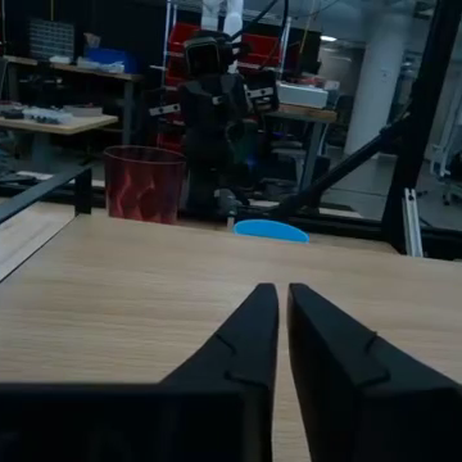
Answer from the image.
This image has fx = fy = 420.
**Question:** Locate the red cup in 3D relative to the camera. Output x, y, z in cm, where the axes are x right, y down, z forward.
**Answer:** (-11.1, -6.9, 43.1)

